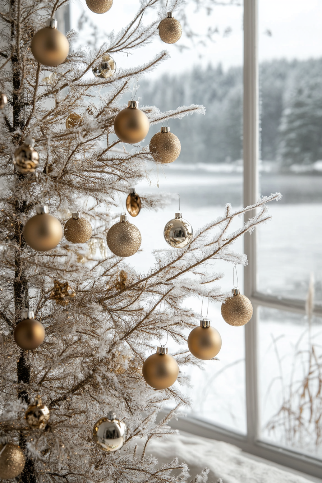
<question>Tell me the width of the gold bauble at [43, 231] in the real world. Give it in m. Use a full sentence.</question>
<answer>To fit around the gold bauble at [43, 231], the fingers should spread 0.062 metres.</answer>
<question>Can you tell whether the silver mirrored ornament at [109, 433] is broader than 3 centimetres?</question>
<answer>Yes</answer>
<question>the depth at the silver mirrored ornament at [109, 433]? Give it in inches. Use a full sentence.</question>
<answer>The distance from the camera to the silver mirrored ornament at [109, 433] is 42.5 inches.</answer>
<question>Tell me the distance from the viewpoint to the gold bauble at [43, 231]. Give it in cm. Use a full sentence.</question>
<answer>The gold bauble at [43, 231] sits 102.3 centimetres from the camera.</answer>
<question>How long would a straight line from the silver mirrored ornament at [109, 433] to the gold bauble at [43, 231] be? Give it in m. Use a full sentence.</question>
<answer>The distance of the silver mirrored ornament at [109, 433] from the gold bauble at [43, 231] is about 0.359 metres.</answer>
